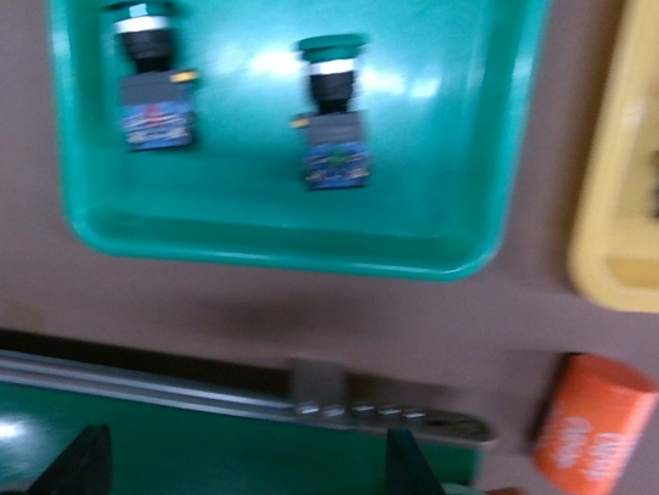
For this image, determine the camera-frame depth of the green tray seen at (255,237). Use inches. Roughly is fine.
approximately 11 in

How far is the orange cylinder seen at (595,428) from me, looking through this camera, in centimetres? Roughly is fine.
approximately 28 cm

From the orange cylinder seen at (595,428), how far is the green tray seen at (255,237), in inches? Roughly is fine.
approximately 9 in

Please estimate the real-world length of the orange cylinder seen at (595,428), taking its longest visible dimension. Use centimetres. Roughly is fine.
approximately 9 cm

